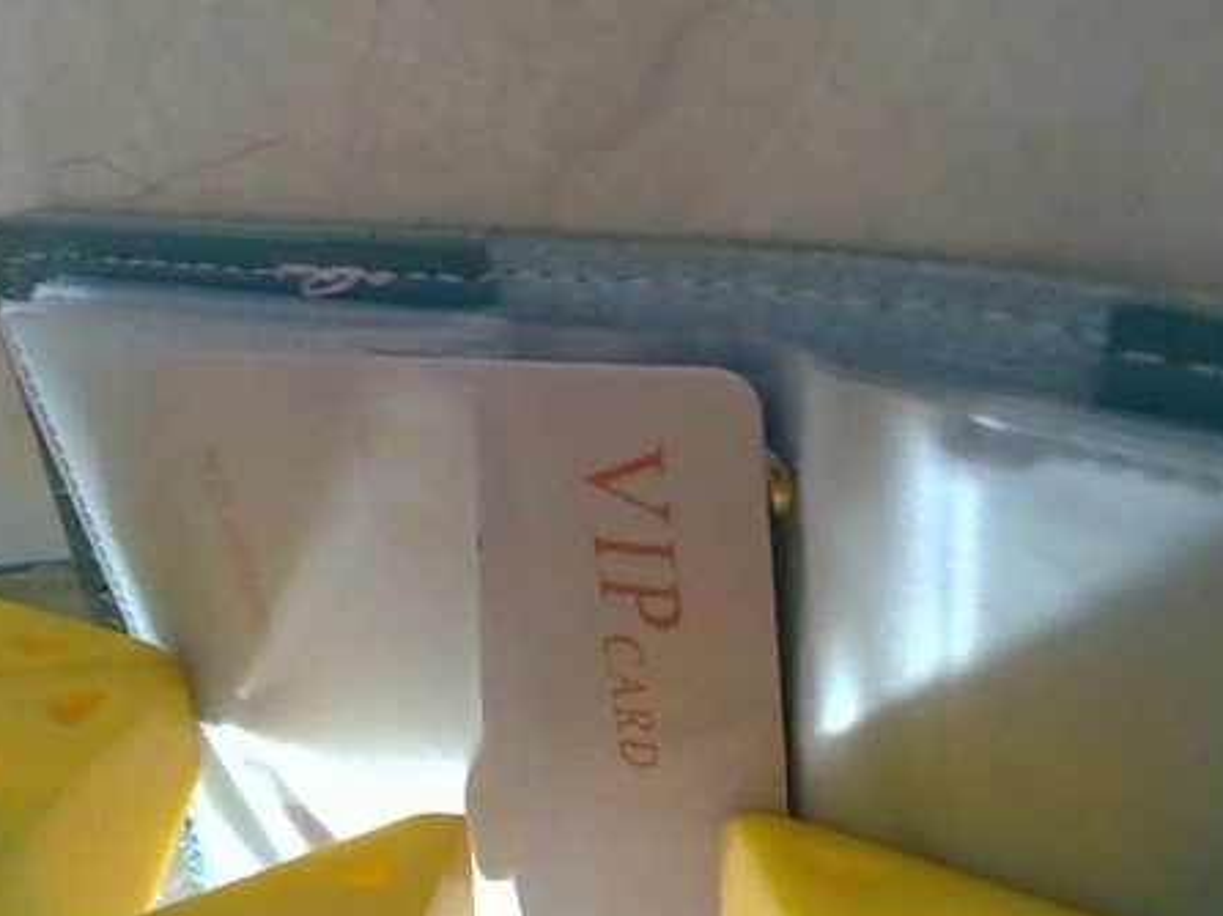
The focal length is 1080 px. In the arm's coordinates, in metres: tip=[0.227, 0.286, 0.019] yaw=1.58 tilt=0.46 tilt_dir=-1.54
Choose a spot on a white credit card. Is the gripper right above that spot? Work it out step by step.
White credit card: pixel (637, 626)
Spot straight below the gripper: (612, 846)
Offset right in the image ≈ 0.002 m
Offset up in the image ≈ 0.025 m
Image right, in the arm's axes = (cos(yaw), sin(yaw)) = (cos(1.58), sin(1.58)) = (-0.009, 1.000)
Image up, in the arm's axes = (-sin(yaw), cos(yaw)) = (-1.000, -0.009)
Move = offset right × image right + offset up × image up = 0.002 × (-0.009, 1.000) + 0.025 × (-1.000, -0.009) = (-0.025, 0.002) m
Goal = tip + move = (0.227, 0.286) + (-0.025, 0.002) = (0.202, 0.288) m
Distance to move = √((-0.025)² + 0.002²) = 0.025 m
Lined up (within 0.02 m)? 0.025 ≥ 0.02, so no
